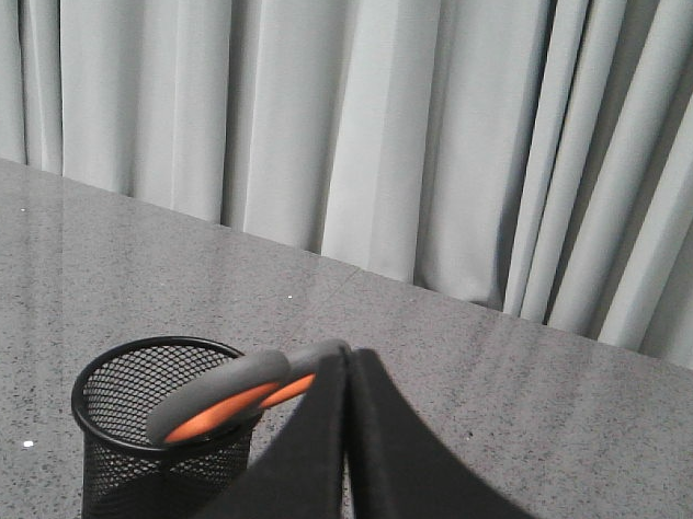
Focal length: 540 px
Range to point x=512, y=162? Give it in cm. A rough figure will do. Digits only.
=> 62
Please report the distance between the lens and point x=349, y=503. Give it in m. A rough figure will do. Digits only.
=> 0.34
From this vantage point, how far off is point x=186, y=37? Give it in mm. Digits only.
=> 682
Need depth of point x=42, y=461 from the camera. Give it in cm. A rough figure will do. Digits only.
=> 33
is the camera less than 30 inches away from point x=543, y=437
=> Yes.
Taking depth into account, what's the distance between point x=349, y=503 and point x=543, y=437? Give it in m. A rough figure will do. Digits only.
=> 0.19
